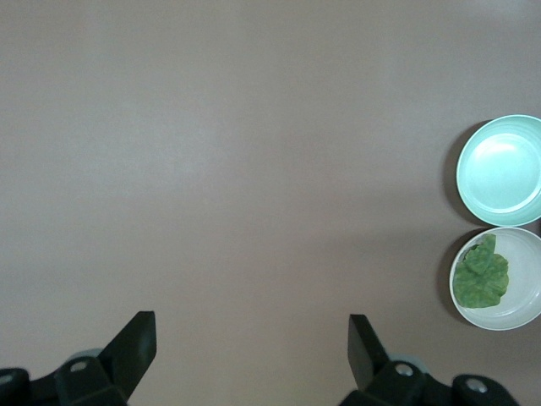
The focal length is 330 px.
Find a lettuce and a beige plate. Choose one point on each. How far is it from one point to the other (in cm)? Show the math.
Lettuce: at (481, 275), depth ≈ 61.0 cm
Beige plate: at (524, 283), depth ≈ 62.0 cm
Difference across the image ≈ 9.0 cm
Depth difference = 62.0 - 61.0 = 1.0 cm
Distance = sqrt(difference across the image^2 + depth difference^2) = sqrt(9.0^2 + 1.0^2) = 9.1 cm
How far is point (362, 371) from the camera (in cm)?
12.5
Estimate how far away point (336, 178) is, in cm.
60.3
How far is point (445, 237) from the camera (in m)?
0.617
